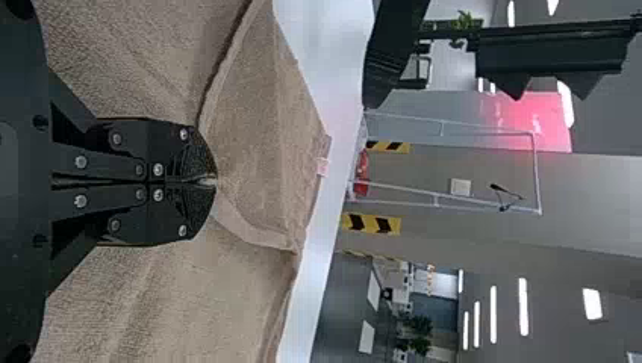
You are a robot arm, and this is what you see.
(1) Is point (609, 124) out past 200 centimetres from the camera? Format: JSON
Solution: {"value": true}
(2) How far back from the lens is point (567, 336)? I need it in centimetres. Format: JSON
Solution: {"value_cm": 388.6}
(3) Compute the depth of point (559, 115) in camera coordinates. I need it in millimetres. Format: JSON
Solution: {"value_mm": 2335}
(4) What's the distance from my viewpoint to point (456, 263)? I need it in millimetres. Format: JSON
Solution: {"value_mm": 2570}
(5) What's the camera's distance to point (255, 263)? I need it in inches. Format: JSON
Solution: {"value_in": 12.3}
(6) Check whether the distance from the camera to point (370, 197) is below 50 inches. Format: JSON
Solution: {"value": false}
